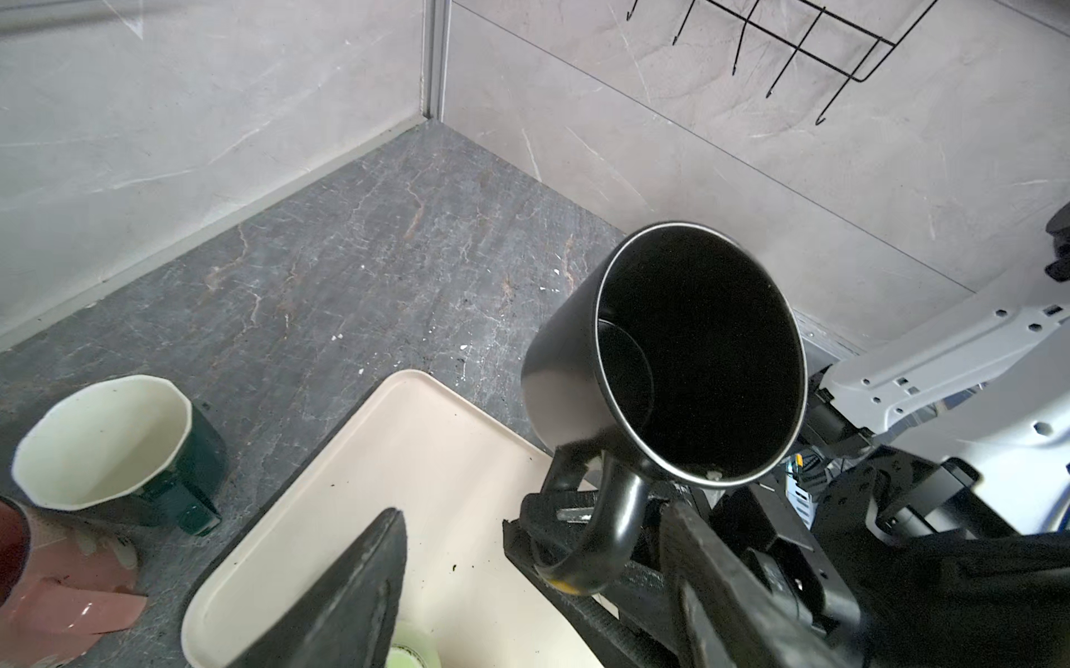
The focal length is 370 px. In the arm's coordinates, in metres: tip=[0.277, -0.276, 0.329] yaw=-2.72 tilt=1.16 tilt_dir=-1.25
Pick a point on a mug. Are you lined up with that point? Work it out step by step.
Mug: pixel (120, 455)
Spot straight below the gripper: (453, 611)
Gap right in the image ≈ -0.263 m
Gap up in the image ≈ 0.085 m
Image right, in the arm's axes = (cos(yaw), sin(yaw)) = (cos(-2.72), sin(-2.72)) = (-0.912, -0.409)
Image up, in the arm's axes = (-sin(yaw), cos(yaw)) = (0.409, -0.912)
Move = gap right × image right + gap up × image up = -0.263 × (-0.912, -0.409) + 0.085 × (0.409, -0.912) = (0.275, 0.030) m
New position = tip + move = (0.277, -0.276) + (0.275, 0.030) = (0.552, -0.246) m
Distance to move = √(0.275² + 0.030²) = 0.277 m
Lined up (within 0.02 m)? 0.277 ≥ 0.02, so no
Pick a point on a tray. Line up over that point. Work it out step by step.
Tray: pixel (421, 455)
Spot straight below the gripper: (453, 611)
Gap right in the image ≈ -0.049 m
Gap up in the image ≈ 0.125 m
Image right, in the arm's axes = (cos(yaw), sin(yaw)) = (cos(-2.72), sin(-2.72)) = (-0.912, -0.409)
Image up, in the arm's axes = (-sin(yaw), cos(yaw)) = (0.409, -0.912)
Move = gap right × image right + gap up × image up = -0.049 × (-0.912, -0.409) + 0.125 × (0.409, -0.912) = (0.096, -0.094) m
New position = tip + move = (0.277, -0.276) + (0.096, -0.094) = (0.373, -0.370) m
Distance to move = √(0.096² + (-0.094)²) = 0.134 m
Lined up before the move (within 0.02 m)? 0.134 ≥ 0.02, so no
